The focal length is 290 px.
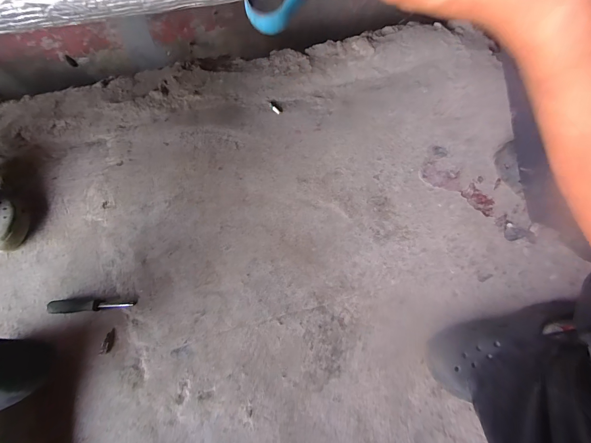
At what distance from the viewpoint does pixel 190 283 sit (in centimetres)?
53.7

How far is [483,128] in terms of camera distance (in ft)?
2.036

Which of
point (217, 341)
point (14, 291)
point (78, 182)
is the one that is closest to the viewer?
point (217, 341)

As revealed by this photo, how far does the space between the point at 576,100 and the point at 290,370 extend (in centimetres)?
48.4

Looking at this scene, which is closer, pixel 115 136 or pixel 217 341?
pixel 217 341

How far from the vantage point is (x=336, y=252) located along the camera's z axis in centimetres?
55.1

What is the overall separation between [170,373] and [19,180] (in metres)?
0.524

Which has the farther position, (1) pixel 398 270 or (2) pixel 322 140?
(2) pixel 322 140

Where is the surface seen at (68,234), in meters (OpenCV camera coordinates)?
(-0.455, 0.027, 0.579)

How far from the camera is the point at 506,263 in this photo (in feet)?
1.725

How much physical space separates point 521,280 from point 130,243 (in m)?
0.732

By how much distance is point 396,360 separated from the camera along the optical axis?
0.484m

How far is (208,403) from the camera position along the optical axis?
1.539 feet

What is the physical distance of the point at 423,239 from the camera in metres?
0.550

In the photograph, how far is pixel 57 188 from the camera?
0.621m

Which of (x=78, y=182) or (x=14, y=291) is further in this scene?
(x=78, y=182)

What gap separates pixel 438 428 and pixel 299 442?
0.707 ft

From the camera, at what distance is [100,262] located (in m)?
0.562

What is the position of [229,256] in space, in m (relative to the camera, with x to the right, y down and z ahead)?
(-0.126, 0.067, 0.551)

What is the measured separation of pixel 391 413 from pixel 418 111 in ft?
1.972

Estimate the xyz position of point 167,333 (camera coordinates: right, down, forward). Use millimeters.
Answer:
(-223, 197, 505)

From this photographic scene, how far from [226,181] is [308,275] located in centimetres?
26.3

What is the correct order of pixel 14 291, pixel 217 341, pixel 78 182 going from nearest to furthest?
pixel 217 341, pixel 14 291, pixel 78 182
